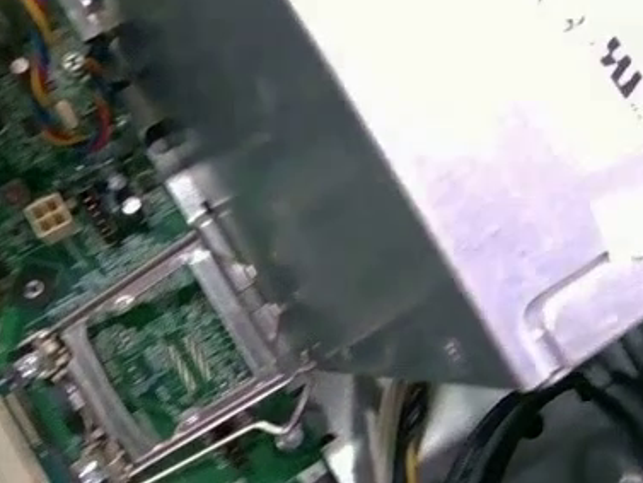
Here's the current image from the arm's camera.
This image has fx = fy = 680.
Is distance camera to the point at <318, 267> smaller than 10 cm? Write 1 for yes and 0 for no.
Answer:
0
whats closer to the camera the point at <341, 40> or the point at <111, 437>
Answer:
point at <341, 40>
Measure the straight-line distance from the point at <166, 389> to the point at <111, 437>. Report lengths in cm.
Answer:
2
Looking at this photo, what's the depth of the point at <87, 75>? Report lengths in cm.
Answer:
21
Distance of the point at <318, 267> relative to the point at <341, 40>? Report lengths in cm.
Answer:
6
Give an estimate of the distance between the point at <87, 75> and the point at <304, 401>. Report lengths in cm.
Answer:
12
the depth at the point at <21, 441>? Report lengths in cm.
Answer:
18
